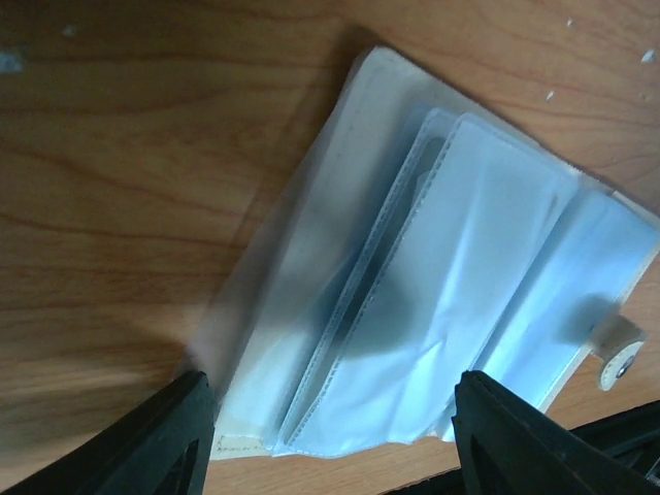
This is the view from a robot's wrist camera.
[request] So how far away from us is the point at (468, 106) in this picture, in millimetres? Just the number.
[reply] 87
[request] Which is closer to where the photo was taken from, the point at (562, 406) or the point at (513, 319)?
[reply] point at (513, 319)
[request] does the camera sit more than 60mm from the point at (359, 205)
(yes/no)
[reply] Yes.
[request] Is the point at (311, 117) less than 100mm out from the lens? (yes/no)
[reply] Yes.
